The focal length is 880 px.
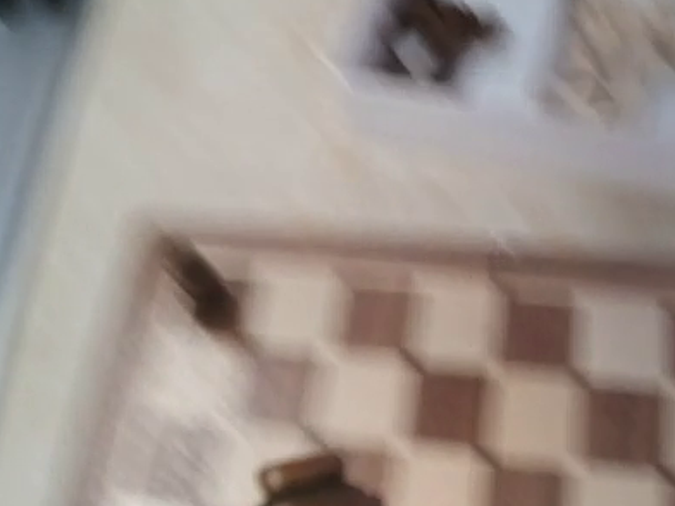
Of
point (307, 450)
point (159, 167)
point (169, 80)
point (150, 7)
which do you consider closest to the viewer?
point (307, 450)

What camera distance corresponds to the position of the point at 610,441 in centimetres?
27.2

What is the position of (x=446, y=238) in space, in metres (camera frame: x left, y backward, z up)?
(-0.044, -0.353, 0.006)

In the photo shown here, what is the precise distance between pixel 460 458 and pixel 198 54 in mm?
252

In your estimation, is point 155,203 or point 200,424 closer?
point 200,424

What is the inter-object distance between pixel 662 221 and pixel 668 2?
0.123 meters

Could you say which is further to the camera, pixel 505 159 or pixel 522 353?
pixel 505 159

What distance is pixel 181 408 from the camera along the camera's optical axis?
30.2 cm

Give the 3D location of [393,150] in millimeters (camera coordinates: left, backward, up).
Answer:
(-24, -381, 45)

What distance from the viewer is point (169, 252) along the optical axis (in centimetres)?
33.9

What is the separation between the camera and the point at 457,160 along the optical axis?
373mm

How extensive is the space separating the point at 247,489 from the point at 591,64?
0.237 metres

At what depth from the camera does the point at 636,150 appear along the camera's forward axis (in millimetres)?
328

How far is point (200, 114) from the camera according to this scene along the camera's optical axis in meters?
0.410

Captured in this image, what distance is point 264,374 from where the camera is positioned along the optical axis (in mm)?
304

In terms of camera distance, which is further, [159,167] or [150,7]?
[150,7]

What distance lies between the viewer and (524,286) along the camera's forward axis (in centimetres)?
30.7

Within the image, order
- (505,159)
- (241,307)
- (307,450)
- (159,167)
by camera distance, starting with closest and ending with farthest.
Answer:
(307,450) → (241,307) → (505,159) → (159,167)

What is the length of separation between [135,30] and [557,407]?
297mm

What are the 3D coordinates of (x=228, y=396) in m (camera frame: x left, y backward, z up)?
(0.038, -0.302, -0.050)

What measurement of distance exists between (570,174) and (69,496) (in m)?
0.232

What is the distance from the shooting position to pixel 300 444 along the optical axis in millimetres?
288

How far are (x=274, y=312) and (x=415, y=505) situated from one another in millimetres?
88
